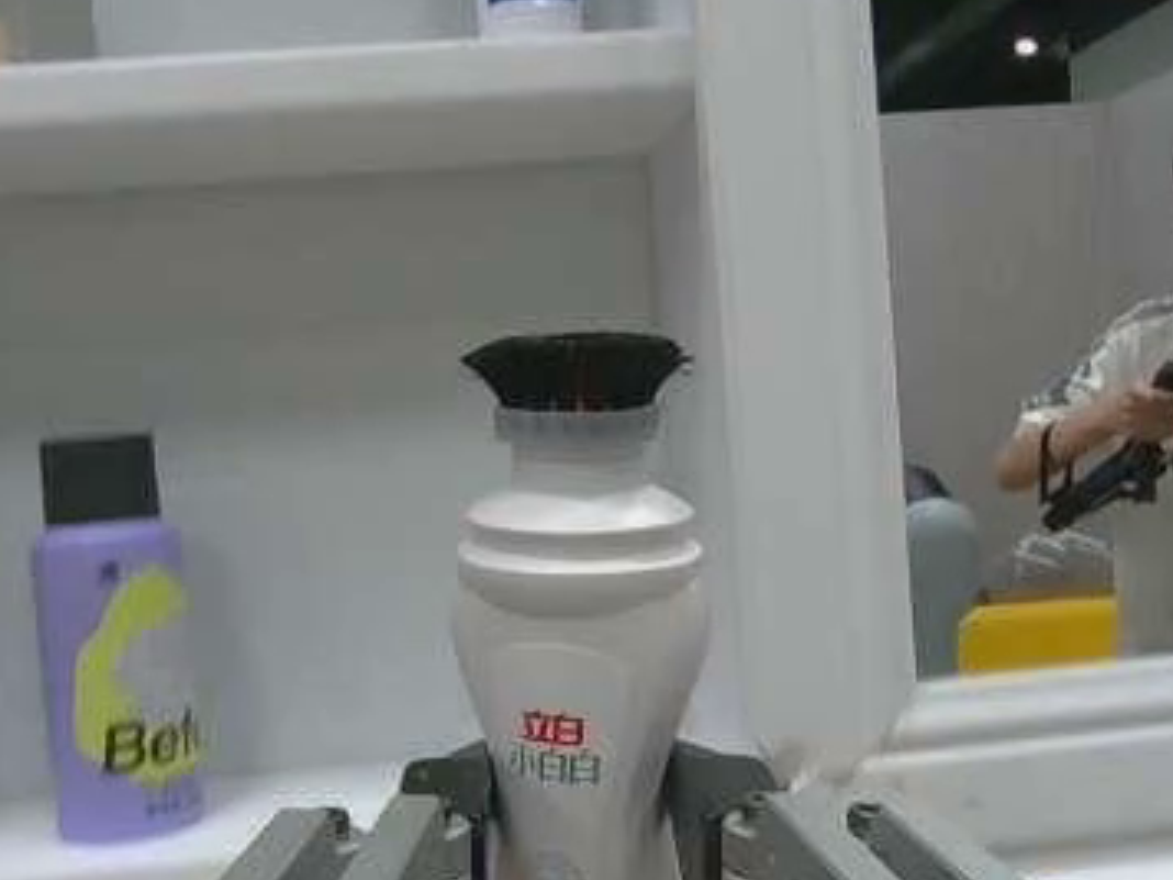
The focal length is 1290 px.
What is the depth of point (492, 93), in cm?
36.3
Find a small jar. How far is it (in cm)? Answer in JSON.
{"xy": [21, 11], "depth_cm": 38.4}
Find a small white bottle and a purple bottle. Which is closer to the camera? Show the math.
Small white bottle: pixel (578, 637), depth ≈ 20.6 cm
Purple bottle: pixel (120, 687), depth ≈ 37.8 cm
Compare the depths: 20.6 < 37.8
Closer to the camera: small white bottle
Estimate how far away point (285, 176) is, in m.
0.444
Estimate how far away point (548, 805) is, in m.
0.215
